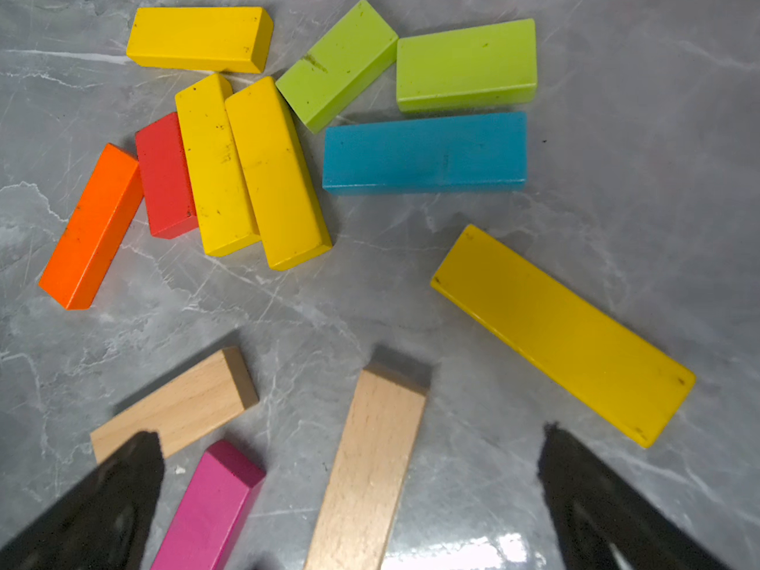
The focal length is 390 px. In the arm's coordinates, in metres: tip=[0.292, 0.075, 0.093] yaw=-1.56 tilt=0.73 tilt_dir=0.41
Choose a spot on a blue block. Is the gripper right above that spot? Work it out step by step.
Blue block: pixel (463, 153)
Where the gripper would land: (393, 398)
Offset right in the picture ≈ 0.033 m
Offset up in the picture ≈ 0.096 m
Picture right, in the arm's axes = (cos(yaw), sin(yaw)) = (cos(-1.56), sin(-1.56)) = (0.011, -1.000)
Picture up, in the arm's axes = (-sin(yaw), cos(yaw)) = (1.000, 0.011)
Move = offset right × picture right + offset up × picture up = 0.033 × (0.011, -1.000) + 0.096 × (1.000, 0.011) = (0.096, -0.032) m
Target = tip + move = (0.292, 0.075) + (0.096, -0.032) = (0.388, 0.043) m
Length of the move = √(0.096² + (-0.032)²) = 0.101 m
Lined up (within 0.02 m)? 0.101 ≥ 0.02, so no
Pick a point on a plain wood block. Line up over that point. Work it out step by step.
Plain wood block: pixel (386, 409)
Where the gripper would land: (393, 398)
Offset right in the picture ≈ -0.003 m
Offset up in the picture ≈ -0.005 m
Picture right, in the arm's axes = (cos(yaw), sin(yaw)) = (cos(-1.56), sin(-1.56)) = (0.011, -1.000)
Picture up, in the arm's axes = (-sin(yaw), cos(yaw)) = (1.000, 0.011)
Move = offset right × picture right + offset up × picture up = -0.003 × (0.011, -1.000) + (-0.005) × (1.000, 0.011) = (-0.005, 0.003) m
Target = tip + move = (0.292, 0.075) + (-0.005, 0.003) = (0.287, 0.078) m
Length of the move = √((-0.005)² + 0.003²) = 0.006 m
Lined up before moving (within 0.02 m)? 0.006 < 0.02, so yes
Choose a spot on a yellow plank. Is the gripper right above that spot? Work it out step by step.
Yellow plank: pixel (626, 380)
Where the gripper would land: (393, 398)
Offset right in the picture ≈ 0.084 m
Offset up in the picture ≈ 0.010 m
Picture right, in the arm's axes = (cos(yaw), sin(yaw)) = (cos(-1.56), sin(-1.56)) = (0.011, -1.000)
Picture up, in the arm's axes = (-sin(yaw), cos(yaw)) = (1.000, 0.011)
Move = offset right × picture right + offset up × picture up = 0.084 × (0.011, -1.000) + 0.010 × (1.000, 0.011) = (0.011, -0.084) m
Target = tip + move = (0.292, 0.075) + (0.011, -0.084) = (0.303, -0.009) m
Length of the move = √(0.011² + (-0.084)²) = 0.085 m
Lined up (within 0.02 m)? 0.085 ≥ 0.02, so no
